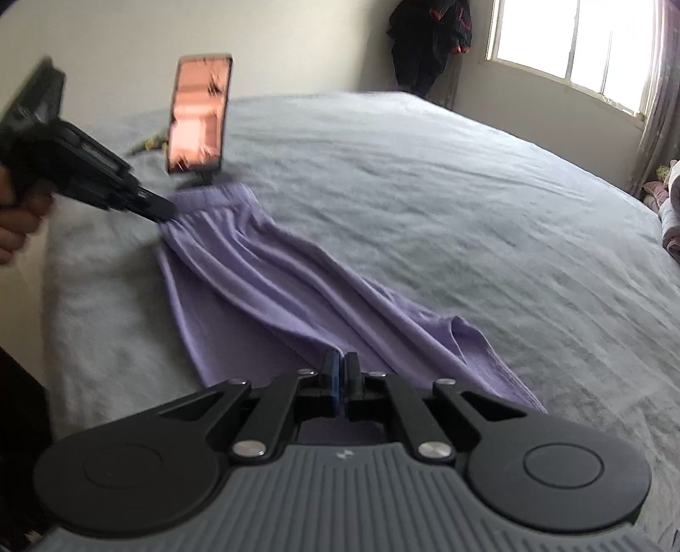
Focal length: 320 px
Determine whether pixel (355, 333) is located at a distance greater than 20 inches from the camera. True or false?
false
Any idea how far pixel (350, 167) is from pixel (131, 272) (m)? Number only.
0.373
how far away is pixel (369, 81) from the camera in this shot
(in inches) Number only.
82.3
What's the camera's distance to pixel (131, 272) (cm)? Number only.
24.0
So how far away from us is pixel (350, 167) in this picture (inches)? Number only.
19.5
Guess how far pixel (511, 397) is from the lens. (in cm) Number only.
18.2
